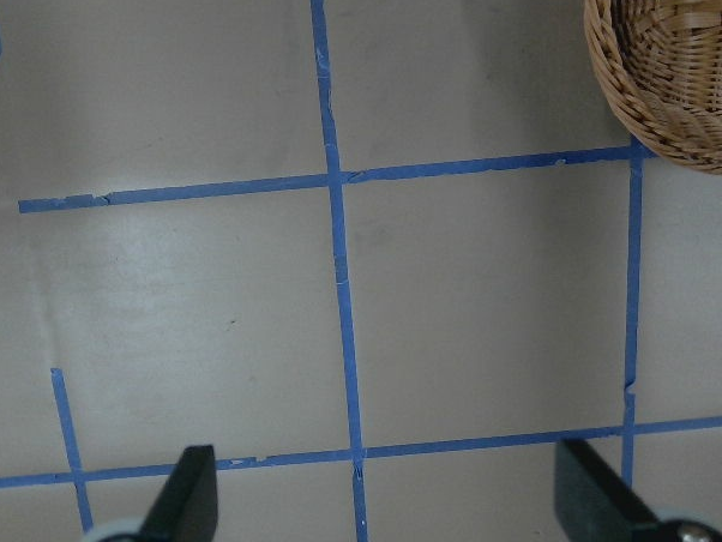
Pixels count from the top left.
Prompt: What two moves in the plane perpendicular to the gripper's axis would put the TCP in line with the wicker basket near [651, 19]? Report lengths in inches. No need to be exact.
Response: right: 8 in; up: 8 in

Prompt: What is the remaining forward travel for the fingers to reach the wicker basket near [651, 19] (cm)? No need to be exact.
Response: roughly 26 cm

